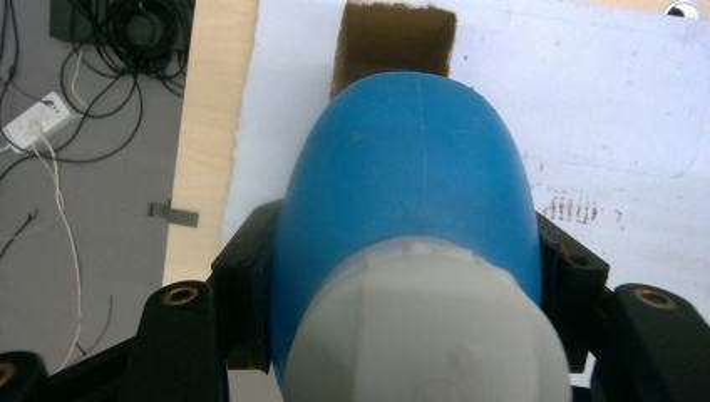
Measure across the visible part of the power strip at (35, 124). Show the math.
Actual size: about 21.7 cm
Opposite edges: (10, 143), (64, 104)
Apparent size = sqrt((64 - 10)^2 + (143 - 104)^2) = 67 px
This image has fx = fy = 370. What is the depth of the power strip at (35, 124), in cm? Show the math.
Depth = focal length * actual size / apparent size = 370 * 21.7 / 67 = 119.8 cm
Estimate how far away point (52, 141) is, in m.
1.145
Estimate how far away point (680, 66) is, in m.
0.472
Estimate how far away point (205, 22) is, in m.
0.488
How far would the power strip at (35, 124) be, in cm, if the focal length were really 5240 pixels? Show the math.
Depth = focal length * actual size / apparent size = 5240 * 21.7 / 67 = 1697.1 cm
